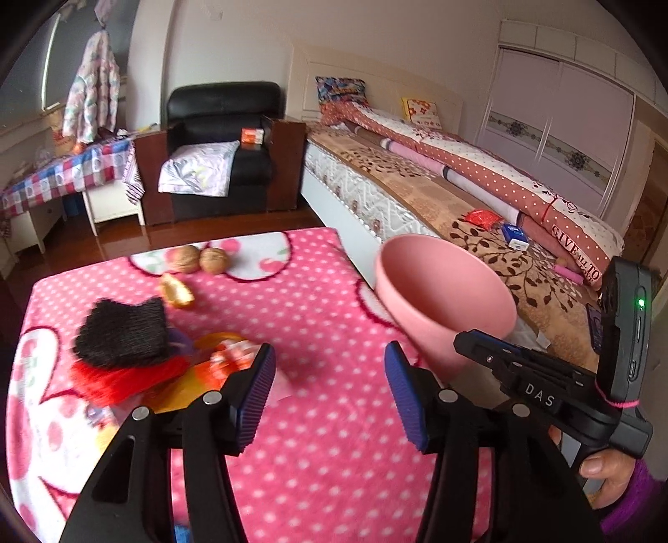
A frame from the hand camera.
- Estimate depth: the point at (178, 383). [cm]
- Roughly 17.0 cm.
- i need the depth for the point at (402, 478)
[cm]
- Roughly 16.1 cm.
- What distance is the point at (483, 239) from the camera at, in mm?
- Roughly 507 mm.
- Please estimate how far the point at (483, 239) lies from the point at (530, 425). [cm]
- Roughly 55.1 cm.
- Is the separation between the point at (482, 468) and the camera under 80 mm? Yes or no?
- No.
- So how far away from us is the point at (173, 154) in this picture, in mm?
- Roughly 1050 mm.
